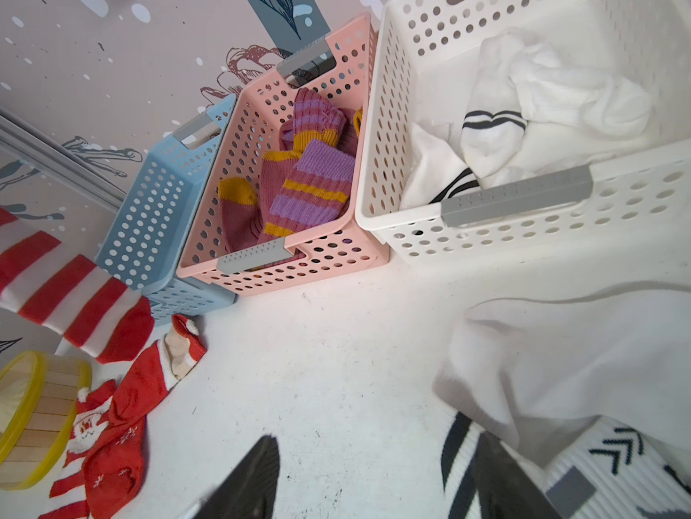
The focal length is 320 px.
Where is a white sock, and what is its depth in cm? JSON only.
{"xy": [442, 177], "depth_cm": 29.2}
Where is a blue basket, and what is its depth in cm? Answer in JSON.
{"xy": [150, 227], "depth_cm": 50.7}
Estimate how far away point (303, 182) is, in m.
0.35
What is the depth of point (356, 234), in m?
0.26
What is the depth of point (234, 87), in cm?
53.4
